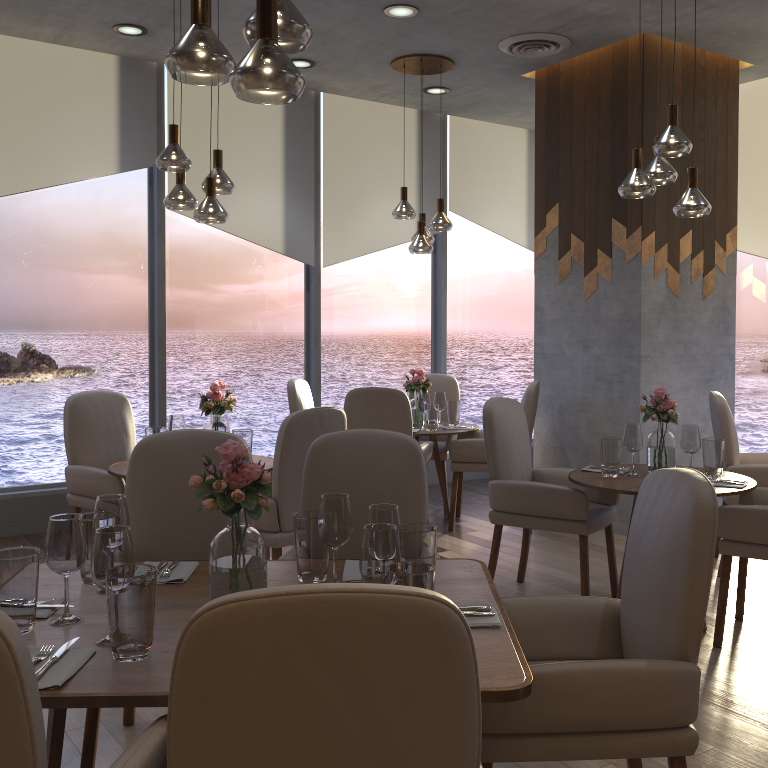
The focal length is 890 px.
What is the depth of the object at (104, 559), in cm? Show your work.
Endpoints: (109, 525), (109, 644)
Real size ≈ 25.6 cm
Apparent size = 644 - 525 = 119 px
Depth = focal length · real size / apparent size = 890 · 25.6 / 119 = 191.5 cm
